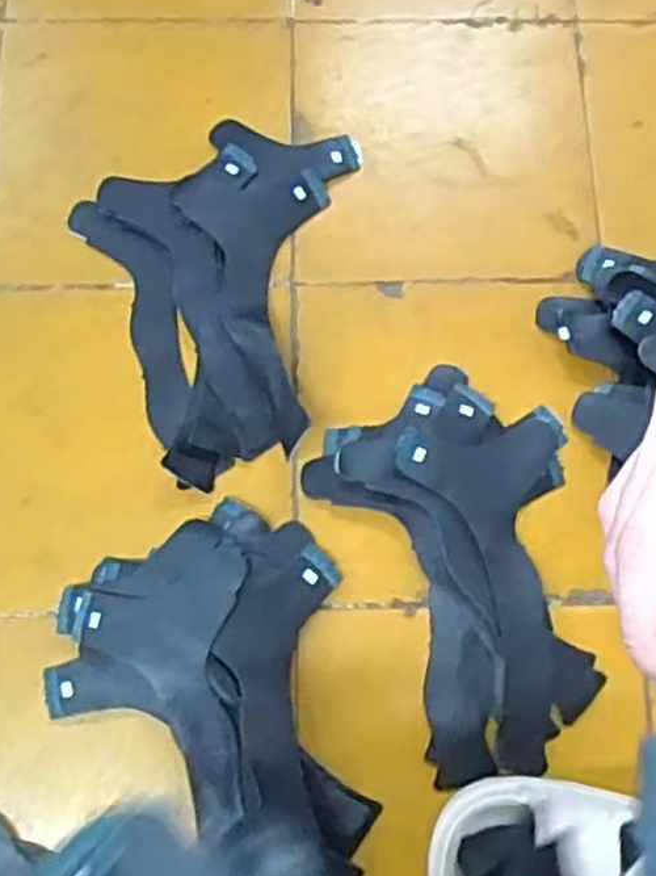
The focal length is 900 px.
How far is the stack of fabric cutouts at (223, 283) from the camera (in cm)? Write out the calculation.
Edges: (216, 126), (213, 487)
True size ≈ 22.5 cm
Size in the image = √((216 - 213)² + (487 - 126)²) = 361 px
Distance = focal length · true size / size in the image = 900 · 22.5 / 361 = 56.1 cm
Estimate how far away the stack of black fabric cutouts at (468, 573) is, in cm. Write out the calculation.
Edges: (380, 423), (541, 775)
True size ≈ 22.5 cm
Size in the image = √((541 - 380)² + (775 - 423)²) = 387 px
Distance = focal length · true size / size in the image = 900 · 22.5 / 387 = 52.3 cm
